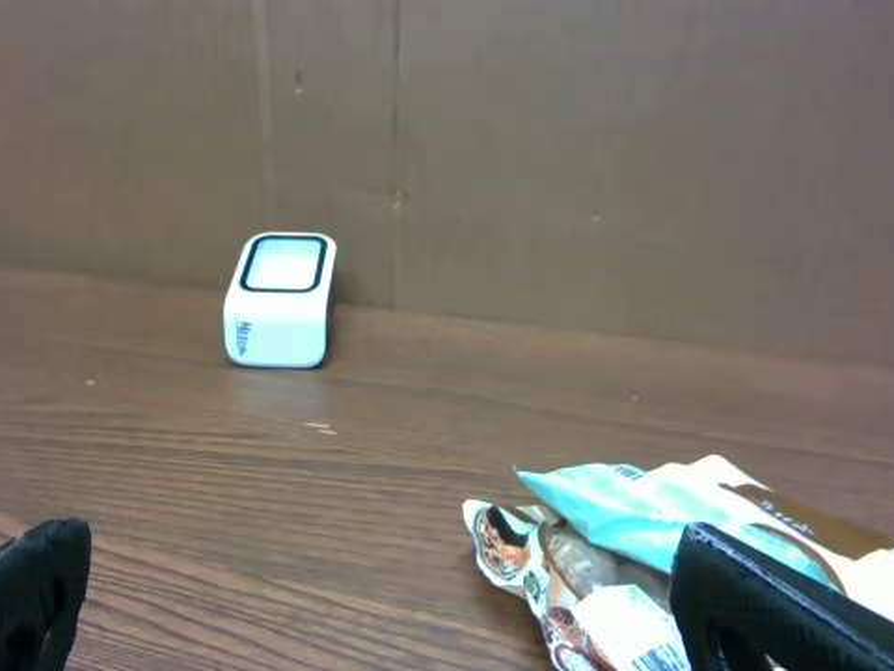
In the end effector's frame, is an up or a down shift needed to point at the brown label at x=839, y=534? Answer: Down
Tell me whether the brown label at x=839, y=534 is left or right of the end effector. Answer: Right
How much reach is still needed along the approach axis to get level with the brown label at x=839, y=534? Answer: 19.3 centimetres
